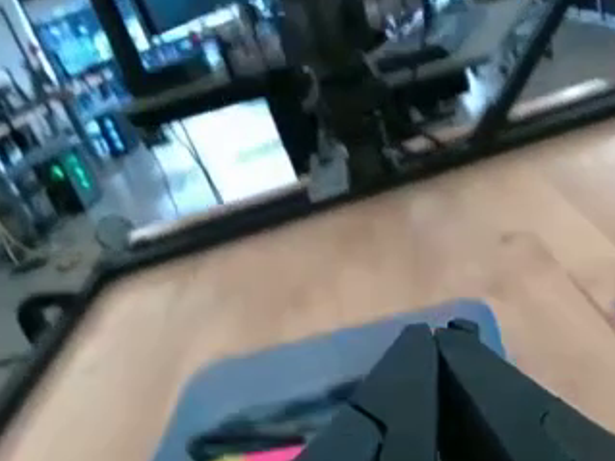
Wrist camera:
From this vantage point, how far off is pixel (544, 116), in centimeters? Approximately 77.4 centimeters.
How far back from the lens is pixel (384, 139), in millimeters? Close to 784 millimeters.
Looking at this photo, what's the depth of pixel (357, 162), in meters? Around 0.775 meters.
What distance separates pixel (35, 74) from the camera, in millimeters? I'd estimate 4850 millimeters.
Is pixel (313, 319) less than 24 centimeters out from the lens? no
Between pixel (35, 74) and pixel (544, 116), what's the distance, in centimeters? Just about 479.5 centimeters.
